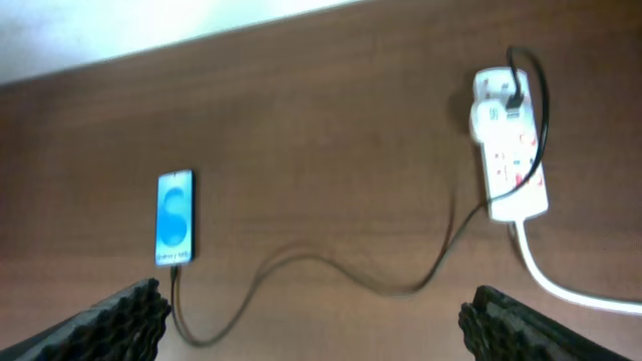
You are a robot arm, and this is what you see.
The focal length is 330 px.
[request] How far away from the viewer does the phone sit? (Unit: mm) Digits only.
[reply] 560
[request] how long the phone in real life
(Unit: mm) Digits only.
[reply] 159
